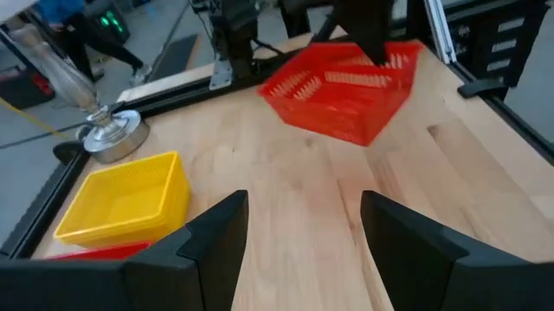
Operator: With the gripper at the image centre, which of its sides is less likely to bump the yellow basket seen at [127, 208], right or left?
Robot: Right
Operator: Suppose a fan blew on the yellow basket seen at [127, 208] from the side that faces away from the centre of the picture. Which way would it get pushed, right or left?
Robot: Right
